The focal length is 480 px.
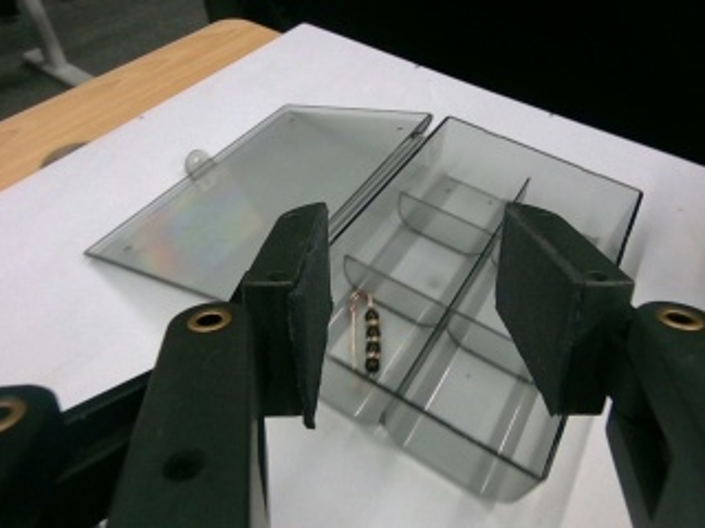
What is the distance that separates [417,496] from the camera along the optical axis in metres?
0.197

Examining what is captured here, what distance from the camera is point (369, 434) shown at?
0.701 feet

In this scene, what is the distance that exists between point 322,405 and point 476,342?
8.0cm

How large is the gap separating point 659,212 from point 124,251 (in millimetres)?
342

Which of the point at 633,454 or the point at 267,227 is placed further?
the point at 267,227

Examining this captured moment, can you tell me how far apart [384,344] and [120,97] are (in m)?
0.323

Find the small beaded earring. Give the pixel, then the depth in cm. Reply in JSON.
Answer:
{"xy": [369, 331], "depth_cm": 24.2}

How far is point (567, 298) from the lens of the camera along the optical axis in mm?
80

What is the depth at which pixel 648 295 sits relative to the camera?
0.884 ft

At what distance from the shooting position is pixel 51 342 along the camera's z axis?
23.8cm

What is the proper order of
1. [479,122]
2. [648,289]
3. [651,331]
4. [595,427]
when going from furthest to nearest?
[479,122]
[648,289]
[595,427]
[651,331]

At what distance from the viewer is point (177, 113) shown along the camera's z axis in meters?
0.365

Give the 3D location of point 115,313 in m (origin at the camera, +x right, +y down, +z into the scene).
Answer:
(-0.120, 0.025, 0.249)

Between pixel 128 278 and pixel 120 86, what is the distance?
9.23 inches

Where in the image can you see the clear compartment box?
(487, 331)

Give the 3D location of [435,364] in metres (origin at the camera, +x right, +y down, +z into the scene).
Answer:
(0.041, 0.050, 0.234)

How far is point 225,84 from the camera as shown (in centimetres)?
39.4

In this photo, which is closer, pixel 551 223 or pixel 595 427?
pixel 551 223

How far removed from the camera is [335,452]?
20.8 cm
